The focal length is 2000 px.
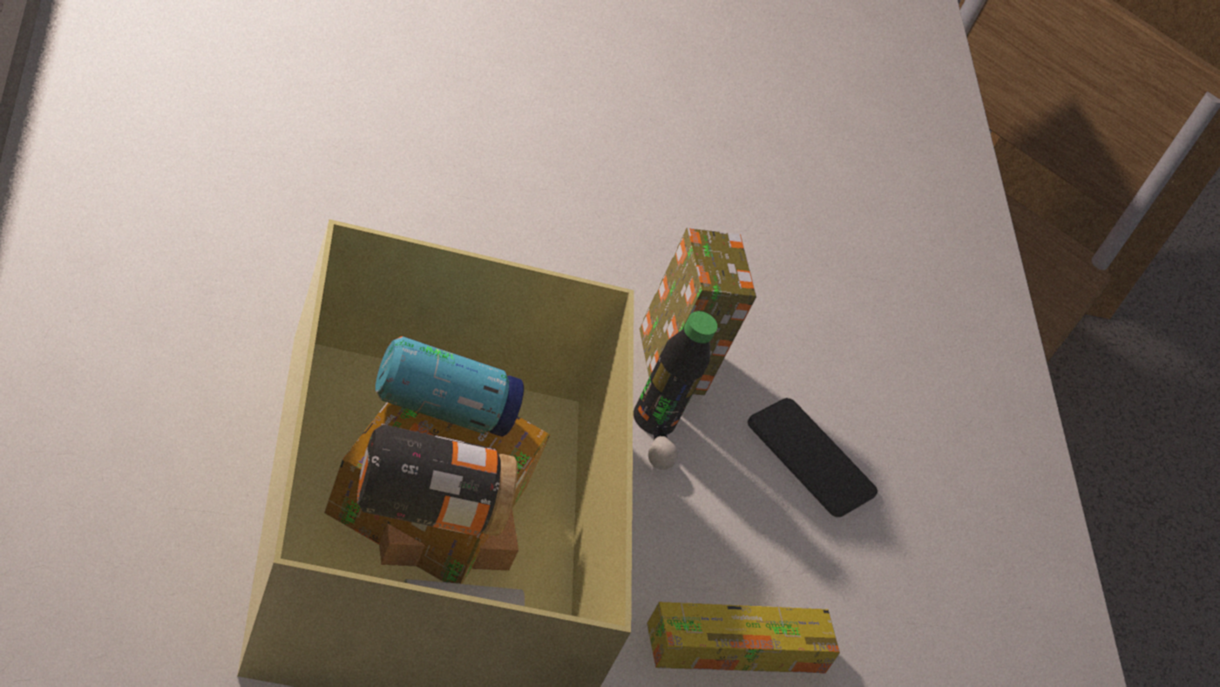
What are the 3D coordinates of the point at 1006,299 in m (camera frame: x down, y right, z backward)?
(-0.052, 0.471, -2.368)

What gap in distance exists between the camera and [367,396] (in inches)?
77.20

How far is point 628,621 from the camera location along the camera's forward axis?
166.3 centimetres

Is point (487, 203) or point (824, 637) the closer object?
point (824, 637)

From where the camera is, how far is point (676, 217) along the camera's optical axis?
7.492 ft

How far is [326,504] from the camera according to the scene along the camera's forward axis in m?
1.858

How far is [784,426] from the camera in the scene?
2.102 metres

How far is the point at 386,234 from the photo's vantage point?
187.7 cm

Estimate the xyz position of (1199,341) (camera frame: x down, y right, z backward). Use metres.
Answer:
(-0.004, 1.145, -3.878)

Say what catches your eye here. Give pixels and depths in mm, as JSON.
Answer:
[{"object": "jar", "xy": [437, 481], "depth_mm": 1718}]

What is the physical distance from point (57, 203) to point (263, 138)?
0.822 ft

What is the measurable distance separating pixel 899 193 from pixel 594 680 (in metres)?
0.944

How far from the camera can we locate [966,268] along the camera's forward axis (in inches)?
93.86

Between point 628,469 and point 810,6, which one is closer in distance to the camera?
point 628,469

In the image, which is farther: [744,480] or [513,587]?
[744,480]

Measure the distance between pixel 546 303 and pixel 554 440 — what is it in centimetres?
14.8

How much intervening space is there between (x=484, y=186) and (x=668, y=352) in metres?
0.361

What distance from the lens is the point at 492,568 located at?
73.41 inches
